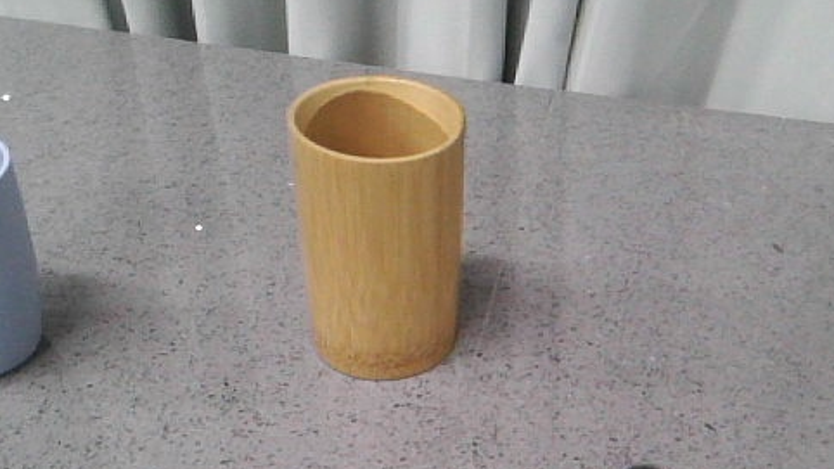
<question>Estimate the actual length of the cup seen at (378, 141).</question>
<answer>It measures roughly 0.148 m.</answer>
